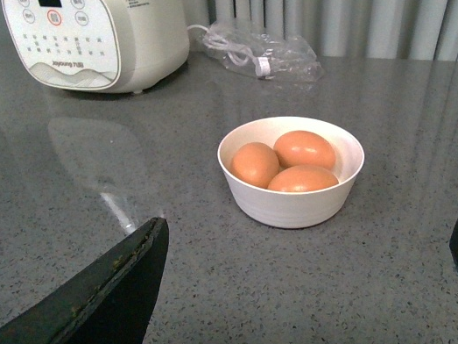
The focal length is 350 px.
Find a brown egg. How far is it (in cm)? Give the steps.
Pixel: (306, 177)
Opposite edges: (273, 178), (336, 178)
Apparent size = 336 − 273 = 63 px
Physical size ≈ 4.8 cm
Distance from the camera = focal length × physical size / apparent size = 350 × 4.8 / 63 = 26.7 cm
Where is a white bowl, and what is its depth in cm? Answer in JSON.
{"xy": [285, 210], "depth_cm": 24.9}
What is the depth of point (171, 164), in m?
0.350
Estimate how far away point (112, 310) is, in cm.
7.2
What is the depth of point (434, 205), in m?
0.298
